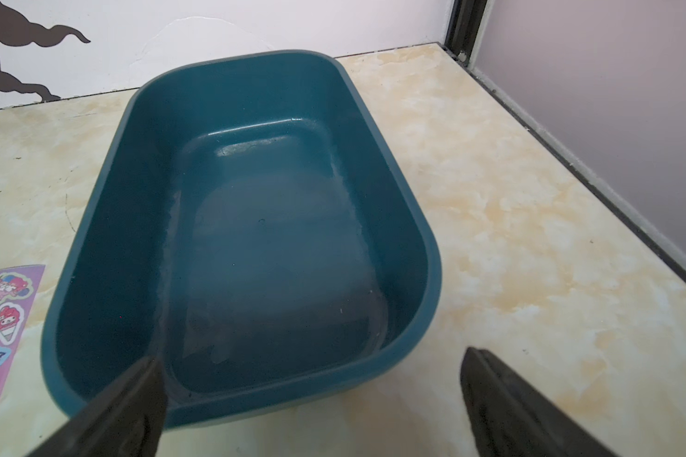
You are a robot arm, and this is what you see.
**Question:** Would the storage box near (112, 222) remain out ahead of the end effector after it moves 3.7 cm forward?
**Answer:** yes

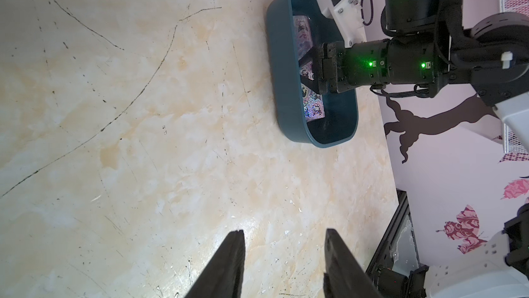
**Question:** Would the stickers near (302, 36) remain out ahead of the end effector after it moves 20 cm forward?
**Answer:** yes

